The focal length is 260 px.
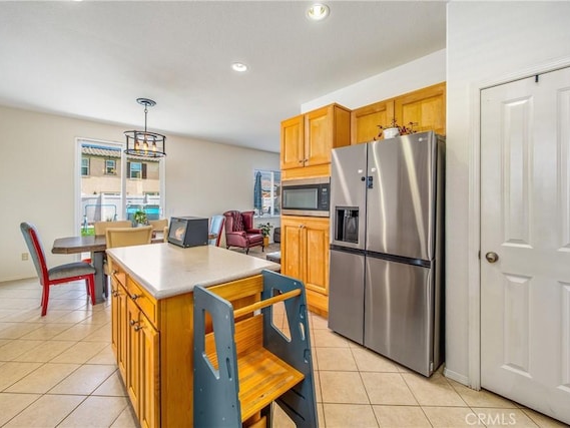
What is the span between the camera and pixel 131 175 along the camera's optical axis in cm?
507

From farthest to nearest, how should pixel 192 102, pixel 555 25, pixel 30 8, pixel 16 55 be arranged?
pixel 192 102 > pixel 16 55 > pixel 30 8 > pixel 555 25

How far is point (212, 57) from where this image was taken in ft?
8.13

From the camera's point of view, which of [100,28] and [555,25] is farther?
[100,28]

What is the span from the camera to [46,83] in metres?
3.01

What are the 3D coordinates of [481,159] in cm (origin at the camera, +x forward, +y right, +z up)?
(167, 128, 35)

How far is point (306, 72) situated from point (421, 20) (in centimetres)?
113

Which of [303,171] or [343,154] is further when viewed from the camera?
[303,171]

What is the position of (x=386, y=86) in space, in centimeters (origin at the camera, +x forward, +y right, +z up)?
(272, 107, 134)

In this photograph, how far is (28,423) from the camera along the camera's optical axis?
143cm

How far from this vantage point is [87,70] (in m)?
2.71

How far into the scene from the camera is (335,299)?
7.74ft

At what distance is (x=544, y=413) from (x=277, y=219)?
21.4ft

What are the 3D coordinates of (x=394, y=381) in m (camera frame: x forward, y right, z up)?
(1.79, 0.76, -1.16)

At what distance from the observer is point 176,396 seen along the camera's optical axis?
108 centimetres

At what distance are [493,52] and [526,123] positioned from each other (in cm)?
51

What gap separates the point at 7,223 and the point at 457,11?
588cm

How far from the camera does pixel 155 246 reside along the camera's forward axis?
1977 mm

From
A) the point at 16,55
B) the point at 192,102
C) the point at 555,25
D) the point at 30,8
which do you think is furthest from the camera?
the point at 192,102

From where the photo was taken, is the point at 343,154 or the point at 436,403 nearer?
the point at 436,403

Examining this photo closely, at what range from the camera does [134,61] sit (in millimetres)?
2540

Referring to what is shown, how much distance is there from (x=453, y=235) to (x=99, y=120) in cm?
536

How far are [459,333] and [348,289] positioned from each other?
823mm
